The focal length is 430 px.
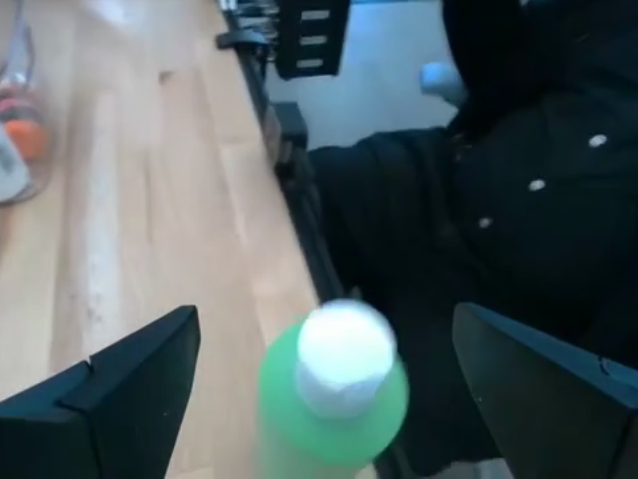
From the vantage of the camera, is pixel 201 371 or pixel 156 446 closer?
pixel 156 446

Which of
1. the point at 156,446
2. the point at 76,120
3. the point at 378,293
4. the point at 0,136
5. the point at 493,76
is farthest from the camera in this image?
the point at 493,76

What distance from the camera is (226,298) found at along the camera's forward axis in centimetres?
31.0

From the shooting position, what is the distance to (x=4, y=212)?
0.330 metres

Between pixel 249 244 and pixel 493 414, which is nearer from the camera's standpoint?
pixel 493 414

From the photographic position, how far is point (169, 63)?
0.484m

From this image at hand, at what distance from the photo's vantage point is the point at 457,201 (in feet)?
2.199

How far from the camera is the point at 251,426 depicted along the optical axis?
0.258 metres

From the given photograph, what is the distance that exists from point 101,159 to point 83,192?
0.042 m

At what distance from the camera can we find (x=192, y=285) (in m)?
0.313

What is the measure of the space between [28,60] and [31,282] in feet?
1.009

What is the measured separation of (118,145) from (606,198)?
1.746 ft

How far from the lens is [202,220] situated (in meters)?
0.352

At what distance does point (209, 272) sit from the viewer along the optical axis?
322 mm

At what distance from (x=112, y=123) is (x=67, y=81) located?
9.2 cm

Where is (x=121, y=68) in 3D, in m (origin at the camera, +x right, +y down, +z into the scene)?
(-0.222, -0.192, 0.467)

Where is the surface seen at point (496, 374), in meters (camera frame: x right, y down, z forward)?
(0.036, 0.028, 0.091)
